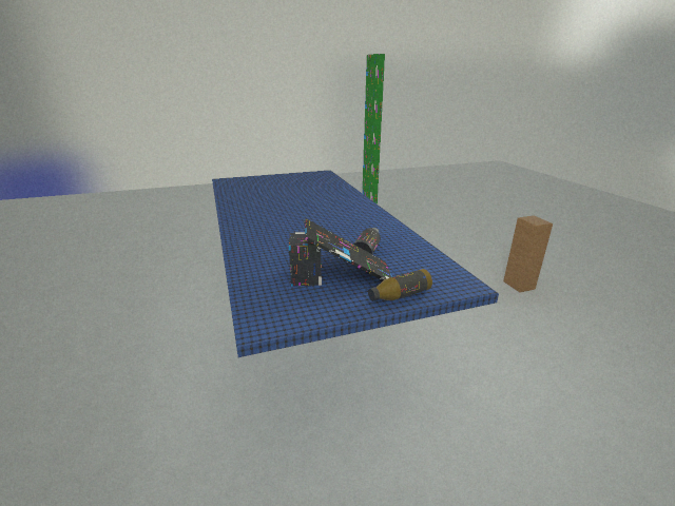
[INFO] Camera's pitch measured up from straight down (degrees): 64
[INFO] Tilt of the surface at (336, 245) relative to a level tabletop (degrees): 32
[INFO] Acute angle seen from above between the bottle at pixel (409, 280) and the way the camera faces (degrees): 62
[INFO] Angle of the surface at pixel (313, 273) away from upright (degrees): 0
